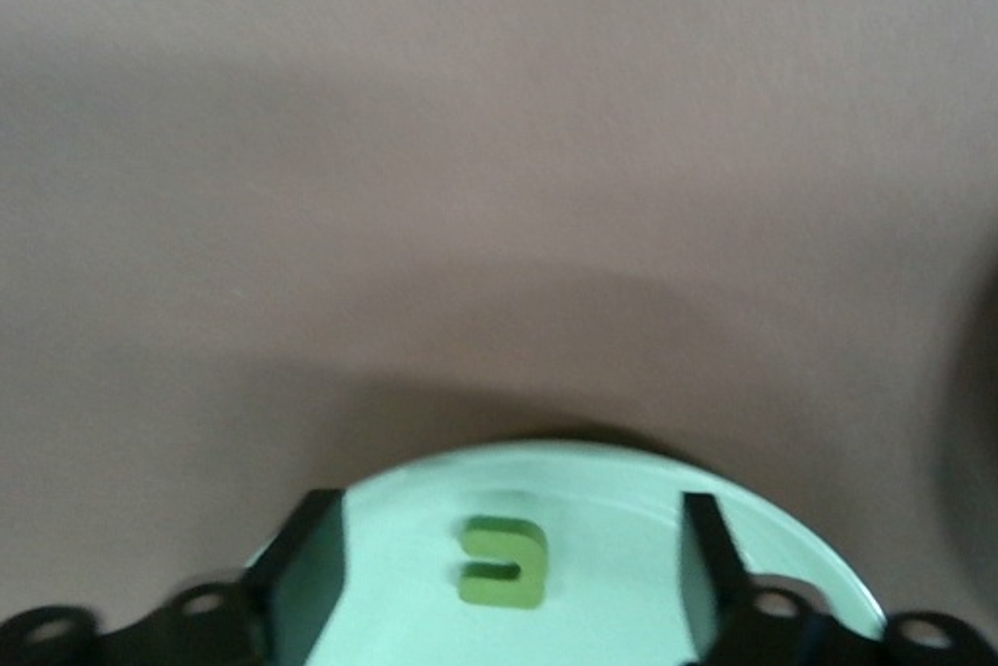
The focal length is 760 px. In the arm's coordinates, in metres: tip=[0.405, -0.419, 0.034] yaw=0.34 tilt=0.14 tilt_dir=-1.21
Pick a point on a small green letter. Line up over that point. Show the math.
Small green letter: at (505, 558)
Where the gripper would land: (517, 477)
Gap right in the image ~ -0.005 m
Gap up in the image ~ -0.026 m
Image right, in the arm's axes = (cos(yaw), sin(yaw)) = (cos(0.34), sin(0.34)) = (0.943, 0.333)
Image up, in the arm's axes = (-sin(yaw), cos(yaw)) = (-0.333, 0.943)
Move = gap right * image right + gap up * image up = -0.005 * (0.943, 0.333) + (-0.026) * (-0.333, 0.943) = (0.004, -0.026) m
New position = tip + move = (0.405, -0.419) + (0.004, -0.026) = (0.409, -0.445) m
Distance to move = sqrt(0.004**2 + (-0.026)**2) = 0.026 m
Lined up before moving (within 0.02 m)? 0.026 >= 0.02, so no
